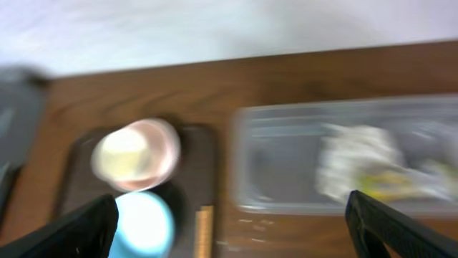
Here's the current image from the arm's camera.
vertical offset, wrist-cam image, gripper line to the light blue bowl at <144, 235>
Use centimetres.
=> down by 24.2 centimetres
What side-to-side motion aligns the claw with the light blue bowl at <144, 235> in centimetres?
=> left by 13.5 centimetres
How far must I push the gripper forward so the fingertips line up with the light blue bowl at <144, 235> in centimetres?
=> 19.5 centimetres
